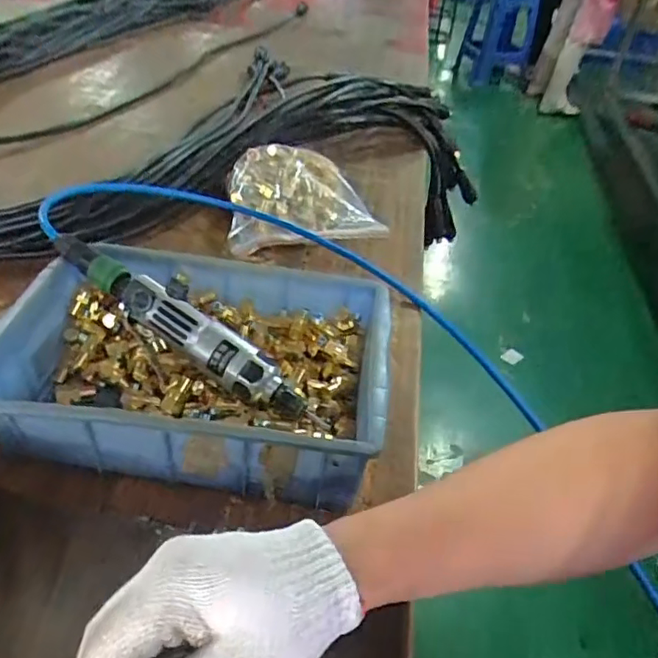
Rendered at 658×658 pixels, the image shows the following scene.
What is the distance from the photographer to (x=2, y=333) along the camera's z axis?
43.2 centimetres

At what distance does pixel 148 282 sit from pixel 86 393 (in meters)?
0.106

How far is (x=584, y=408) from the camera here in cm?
194.8

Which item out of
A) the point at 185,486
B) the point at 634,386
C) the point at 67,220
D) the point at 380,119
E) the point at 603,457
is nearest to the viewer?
the point at 603,457

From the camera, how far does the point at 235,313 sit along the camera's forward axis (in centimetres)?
53.2

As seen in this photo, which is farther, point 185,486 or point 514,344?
point 514,344

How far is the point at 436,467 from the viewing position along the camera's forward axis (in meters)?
1.479

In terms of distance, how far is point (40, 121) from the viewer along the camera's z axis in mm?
999

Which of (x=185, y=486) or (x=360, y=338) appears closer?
(x=185, y=486)

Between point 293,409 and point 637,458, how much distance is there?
23.3cm

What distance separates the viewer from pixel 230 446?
15.05 inches

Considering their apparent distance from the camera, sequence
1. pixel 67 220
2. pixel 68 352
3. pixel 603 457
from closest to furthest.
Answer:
pixel 603 457, pixel 68 352, pixel 67 220

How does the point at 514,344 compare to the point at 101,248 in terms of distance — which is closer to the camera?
the point at 101,248

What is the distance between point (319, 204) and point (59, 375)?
0.410 m

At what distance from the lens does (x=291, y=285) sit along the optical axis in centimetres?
53.3

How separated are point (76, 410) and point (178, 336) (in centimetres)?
11.0

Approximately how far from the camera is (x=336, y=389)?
0.482m

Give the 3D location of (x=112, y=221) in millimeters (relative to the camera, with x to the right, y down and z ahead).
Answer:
(-251, -124, 663)

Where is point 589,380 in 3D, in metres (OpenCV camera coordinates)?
(0.844, 0.171, 1.951)

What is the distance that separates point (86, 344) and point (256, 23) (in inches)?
80.93

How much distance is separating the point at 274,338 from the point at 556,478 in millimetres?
281

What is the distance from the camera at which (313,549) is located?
288mm

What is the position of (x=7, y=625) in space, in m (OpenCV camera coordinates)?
(-0.190, 0.175, 0.317)
